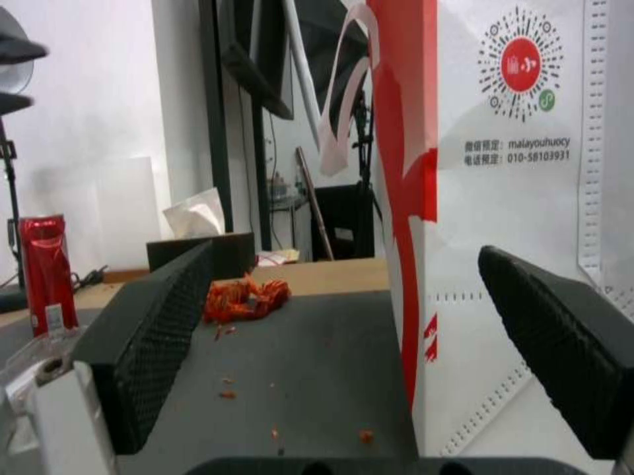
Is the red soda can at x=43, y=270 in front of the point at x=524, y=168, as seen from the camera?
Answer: no
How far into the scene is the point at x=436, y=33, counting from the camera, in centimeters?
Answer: about 18.0 cm
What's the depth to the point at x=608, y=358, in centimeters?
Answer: about 7.0 cm
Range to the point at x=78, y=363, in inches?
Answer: about 2.9 in
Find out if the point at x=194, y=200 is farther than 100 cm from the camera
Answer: no
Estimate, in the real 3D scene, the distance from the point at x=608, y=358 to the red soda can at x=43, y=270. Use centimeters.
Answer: about 62.7 cm
